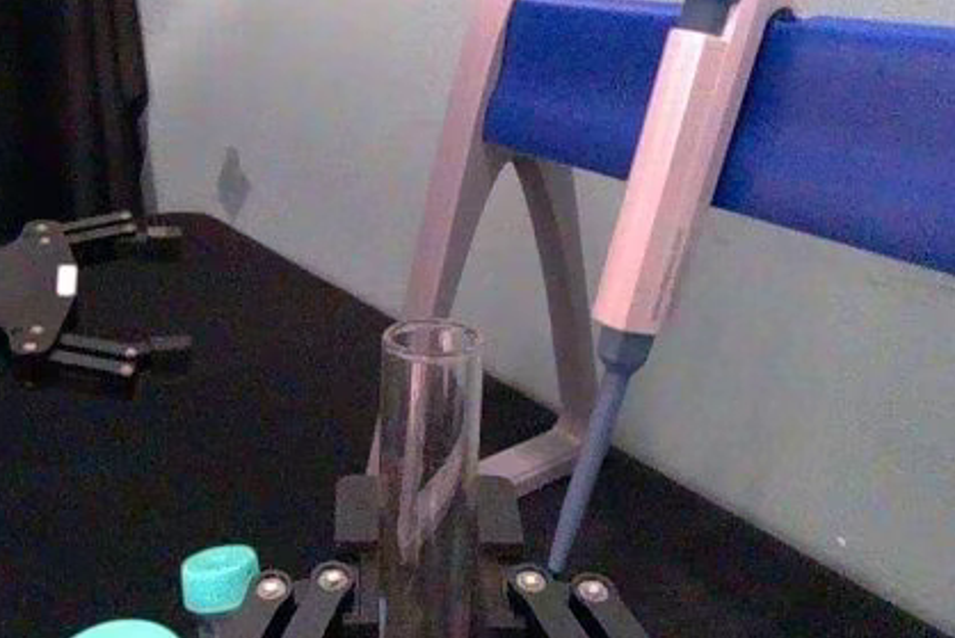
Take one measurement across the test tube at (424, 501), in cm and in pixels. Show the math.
Real size ~ 1.5 cm
Edges: (380, 501), (474, 501)
Size in the image = 474 - 380 = 94 px
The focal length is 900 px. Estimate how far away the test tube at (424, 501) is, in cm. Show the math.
Depth = focal length * real size / size in the image = 900 * 1.5 / 94 = 14.4 cm
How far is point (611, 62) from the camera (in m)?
0.348
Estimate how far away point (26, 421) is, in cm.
55.5
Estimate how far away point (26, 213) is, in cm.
100.4
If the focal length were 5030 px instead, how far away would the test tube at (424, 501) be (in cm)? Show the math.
Depth = focal length * real size / size in the image = 5030 * 1.5 / 94 = 80.3 cm
